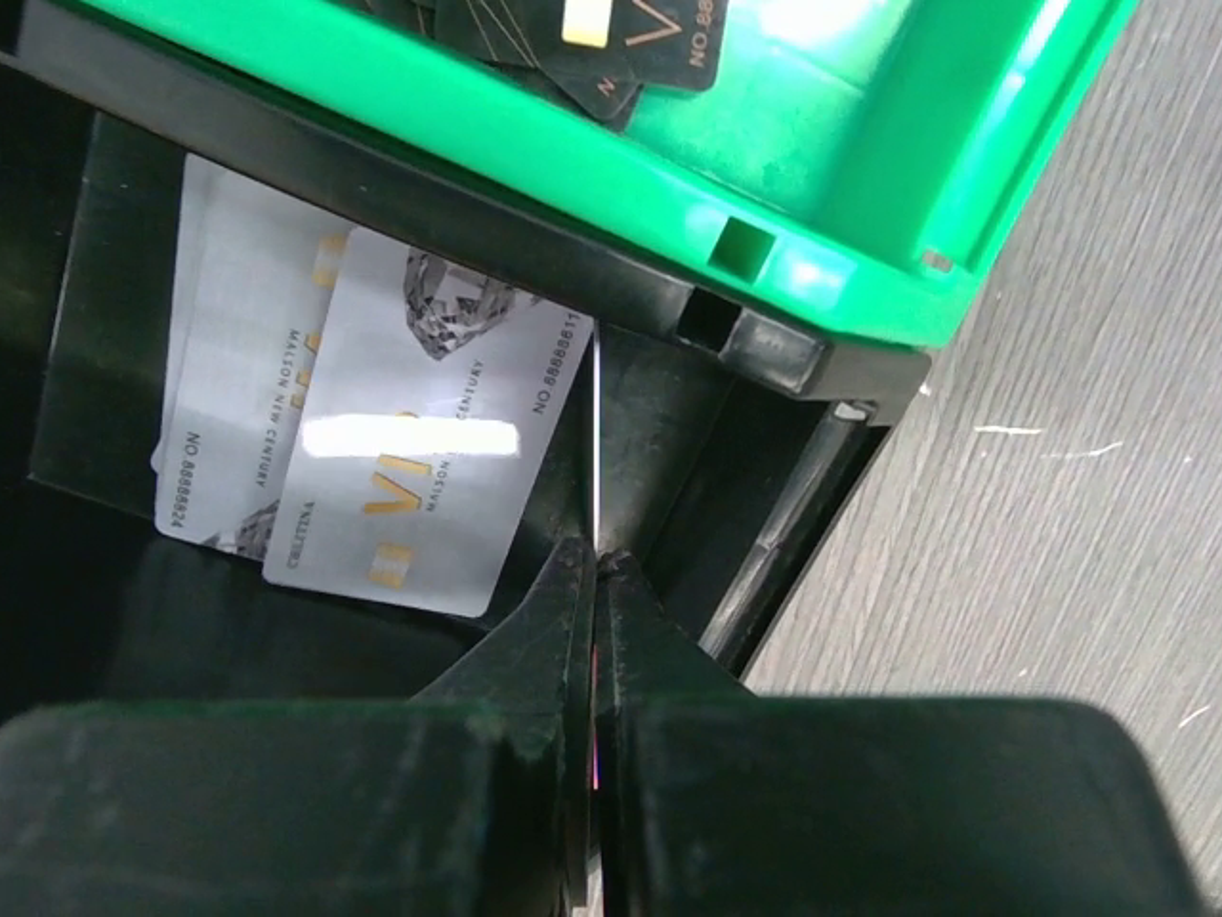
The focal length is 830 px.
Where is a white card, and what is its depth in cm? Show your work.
Pixel: (436, 392)
Opposite edges: (308, 403), (539, 469)
Apparent size = sqrt((539 - 308)^2 + (469 - 403)^2) = 240 px
Physical size ≈ 5.4 cm
Depth = focal length * physical size / apparent size = 830 * 5.4 / 240 = 18.7 cm
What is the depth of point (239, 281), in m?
0.17
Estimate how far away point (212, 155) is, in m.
0.10
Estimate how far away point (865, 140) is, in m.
0.16
